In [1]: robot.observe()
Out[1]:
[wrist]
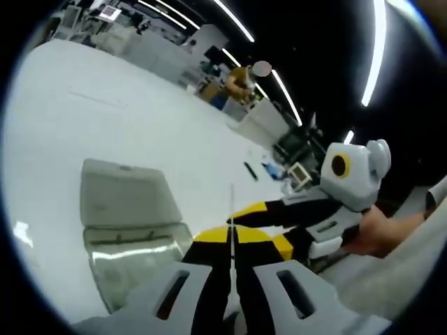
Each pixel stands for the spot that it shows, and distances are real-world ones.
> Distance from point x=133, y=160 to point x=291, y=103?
Approximately 495.7 cm.
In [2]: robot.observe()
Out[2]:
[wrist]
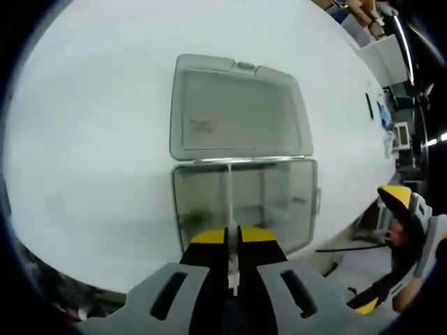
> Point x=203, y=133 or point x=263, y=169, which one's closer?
Point x=203, y=133.
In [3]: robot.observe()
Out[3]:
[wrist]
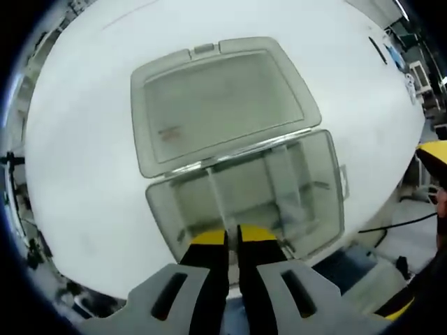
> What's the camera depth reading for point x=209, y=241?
Approximately 8.4 cm.
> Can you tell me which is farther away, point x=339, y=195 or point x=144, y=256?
Point x=144, y=256.
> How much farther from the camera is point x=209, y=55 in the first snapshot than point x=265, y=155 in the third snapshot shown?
294.3 cm.
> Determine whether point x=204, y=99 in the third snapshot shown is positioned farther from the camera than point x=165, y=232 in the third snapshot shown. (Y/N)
Y.
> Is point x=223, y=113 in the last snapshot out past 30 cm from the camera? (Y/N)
N.
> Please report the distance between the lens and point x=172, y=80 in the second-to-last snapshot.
Approximately 15.1 cm.
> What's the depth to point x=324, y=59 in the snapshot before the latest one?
Approximately 26.6 cm.
